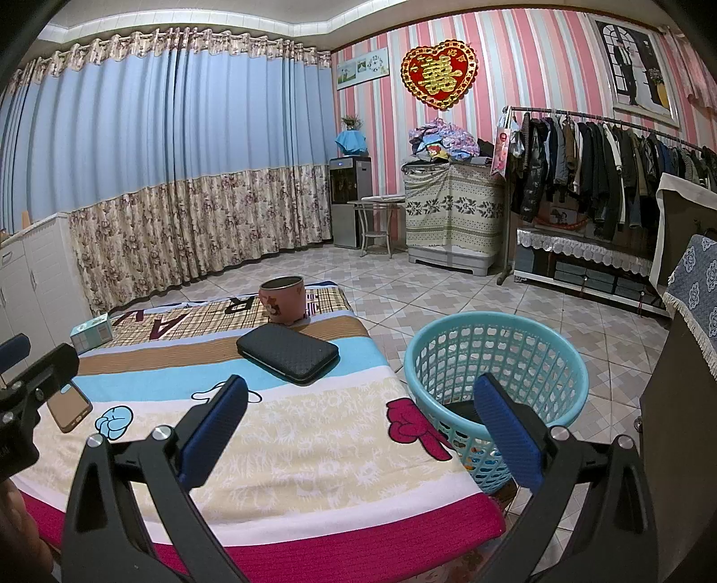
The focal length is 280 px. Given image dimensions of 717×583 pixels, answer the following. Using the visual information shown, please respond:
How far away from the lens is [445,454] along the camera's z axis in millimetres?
216

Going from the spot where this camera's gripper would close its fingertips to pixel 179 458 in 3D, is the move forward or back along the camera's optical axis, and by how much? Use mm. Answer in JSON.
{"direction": "back", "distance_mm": 75}

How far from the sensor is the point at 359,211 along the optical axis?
2865mm

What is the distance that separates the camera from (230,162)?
87.65 inches

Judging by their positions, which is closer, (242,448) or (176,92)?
(242,448)

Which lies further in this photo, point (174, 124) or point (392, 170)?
point (392, 170)

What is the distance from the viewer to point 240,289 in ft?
6.697

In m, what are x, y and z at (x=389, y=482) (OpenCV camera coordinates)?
(0.025, 0.157, 0.192)

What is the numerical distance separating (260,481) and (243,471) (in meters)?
0.021

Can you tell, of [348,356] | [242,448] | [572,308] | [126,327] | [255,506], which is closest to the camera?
[255,506]

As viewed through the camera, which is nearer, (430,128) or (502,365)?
(502,365)

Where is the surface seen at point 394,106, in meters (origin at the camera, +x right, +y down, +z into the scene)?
(0.372, -1.988, 2.421)

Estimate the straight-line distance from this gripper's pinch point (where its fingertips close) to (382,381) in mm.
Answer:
205

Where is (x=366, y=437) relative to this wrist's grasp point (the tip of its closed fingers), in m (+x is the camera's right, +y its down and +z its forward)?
(0.006, 0.102, 0.113)

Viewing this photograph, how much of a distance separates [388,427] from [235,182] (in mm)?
2716

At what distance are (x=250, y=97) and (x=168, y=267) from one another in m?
1.859

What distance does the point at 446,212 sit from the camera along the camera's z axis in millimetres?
2028

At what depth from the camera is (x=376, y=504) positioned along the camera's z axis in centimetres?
17.1

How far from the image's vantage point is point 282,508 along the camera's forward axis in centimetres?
16.6

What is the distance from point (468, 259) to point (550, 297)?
2.380 ft

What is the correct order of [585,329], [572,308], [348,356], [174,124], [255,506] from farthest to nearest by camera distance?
[174,124], [572,308], [585,329], [348,356], [255,506]

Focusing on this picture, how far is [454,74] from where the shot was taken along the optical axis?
6.172 feet

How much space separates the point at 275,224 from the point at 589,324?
9.567 feet

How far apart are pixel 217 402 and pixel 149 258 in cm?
255.1

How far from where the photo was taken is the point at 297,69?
7.679 ft

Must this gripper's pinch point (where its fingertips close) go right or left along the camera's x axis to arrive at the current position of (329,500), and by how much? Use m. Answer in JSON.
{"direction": "left", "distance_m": 0.025}

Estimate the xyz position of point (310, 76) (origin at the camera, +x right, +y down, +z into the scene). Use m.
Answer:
(-0.583, -2.606, 2.508)
